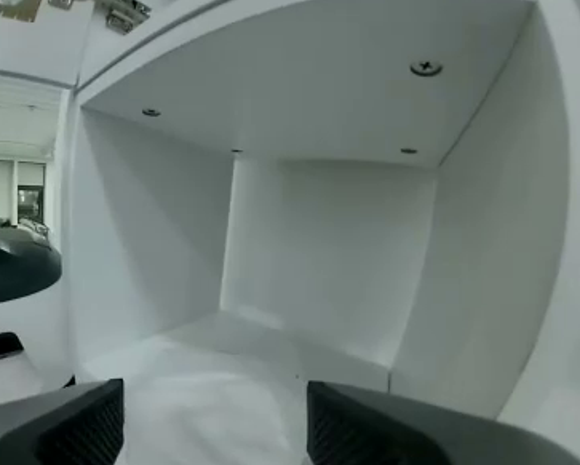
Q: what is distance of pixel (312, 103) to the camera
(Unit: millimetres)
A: 166
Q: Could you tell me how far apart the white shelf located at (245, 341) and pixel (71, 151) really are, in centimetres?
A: 28.3
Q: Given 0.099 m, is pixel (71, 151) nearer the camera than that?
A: No
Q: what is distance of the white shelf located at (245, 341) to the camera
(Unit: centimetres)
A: 28.7
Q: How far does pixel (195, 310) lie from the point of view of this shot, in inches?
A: 12.1
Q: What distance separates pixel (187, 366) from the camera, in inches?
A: 8.0
